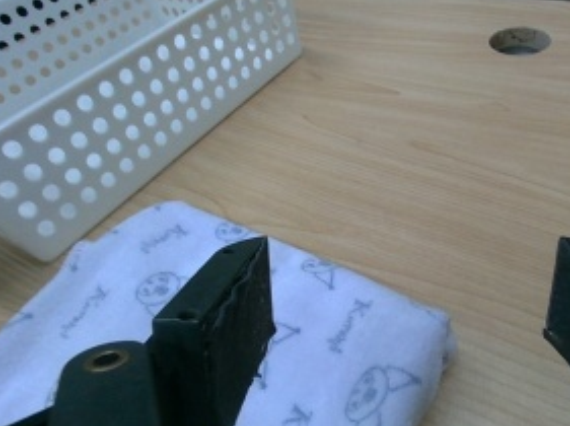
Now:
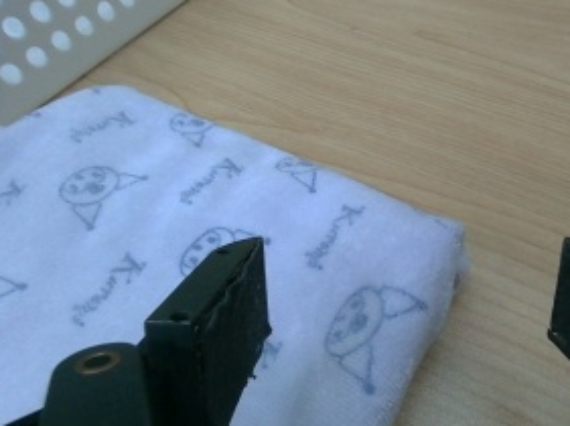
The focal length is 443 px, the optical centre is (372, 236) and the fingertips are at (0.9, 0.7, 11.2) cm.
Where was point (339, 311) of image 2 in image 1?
[354, 386]
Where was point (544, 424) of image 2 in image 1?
out of view
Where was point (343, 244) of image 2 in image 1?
[357, 332]
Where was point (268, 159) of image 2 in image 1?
[295, 260]
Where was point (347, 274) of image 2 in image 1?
[360, 357]
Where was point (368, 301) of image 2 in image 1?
[376, 378]
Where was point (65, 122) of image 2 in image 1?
[137, 236]
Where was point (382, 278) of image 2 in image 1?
[386, 360]
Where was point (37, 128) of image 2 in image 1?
[116, 243]
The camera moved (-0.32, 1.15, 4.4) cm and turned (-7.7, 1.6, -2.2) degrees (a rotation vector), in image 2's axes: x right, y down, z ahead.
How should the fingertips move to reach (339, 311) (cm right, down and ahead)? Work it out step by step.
Same point in image 1: (354, 386)
Lens distortion: small, but there's too little parallax to triangulate reliably
Depth ≈ 12.1 cm
Right of the camera = (x - centre x) * depth / focal length = (339 - 372) * 12.1 / 443 = -0.9 cm
Down from the camera = (y - centre y) * depth / focal length = (311 - 236) * 12.1 / 443 = 2.0 cm
Offset = (right, down, depth) - fingertips = (-0.9, 2.0, 12.1) - (0.9, 0.7, 11.2) = (-1.8, 1.3, 0.9) cm
Would the fingertips close on that exact spot? maybe
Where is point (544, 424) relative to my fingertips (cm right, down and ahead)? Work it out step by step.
Same point in image 1: out of view, so can't triangulate
Depth ≈ 12.9 cm
Right of the camera = (x - centre x) * depth / focal length = (544 - 372) * 12.9 / 443 = 5.0 cm
Down from the camera = (y - centre y) * depth / focal length = (424 - 236) * 12.9 / 443 = 5.5 cm
Offset = (right, down, depth) - fingertips = (5.0, 5.5, 12.9) - (0.9, 0.7, 11.2) = (4.1, 4.8, 1.7) cm
Would the fingertips close on that exact spot? no
